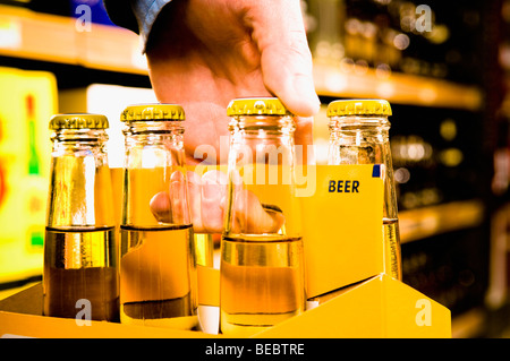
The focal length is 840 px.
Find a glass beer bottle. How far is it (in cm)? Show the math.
Location: (261, 222)
Edge pixels: (258, 331), (263, 100)
Apparent span = sqrt((263 - 258)^2 + (331 - 100)^2) = 231 px
Real span: about 10.6 cm
Distance from the camera = focal length * real span / apparent span = 840 * 10.6 / 231 = 38.5 cm
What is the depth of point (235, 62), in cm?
54.0
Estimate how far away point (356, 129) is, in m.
0.44
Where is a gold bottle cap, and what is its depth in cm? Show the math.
Location: (359, 108)
Edge pixels: (328, 109), (390, 108)
Apparent span = sqrt((390 - 328)^2 + (109 - 108)^2) = 62 px
Real span: about 3.1 cm
Distance from the camera = focal length * real span / apparent span = 840 * 3.1 / 62 = 42.0 cm
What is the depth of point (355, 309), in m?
0.37
